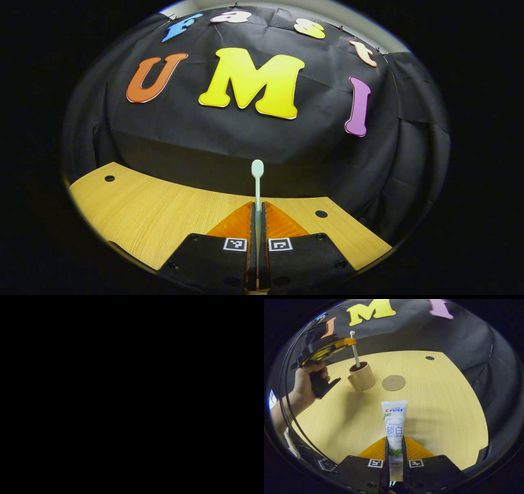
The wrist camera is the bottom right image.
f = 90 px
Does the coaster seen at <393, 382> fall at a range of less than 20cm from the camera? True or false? false
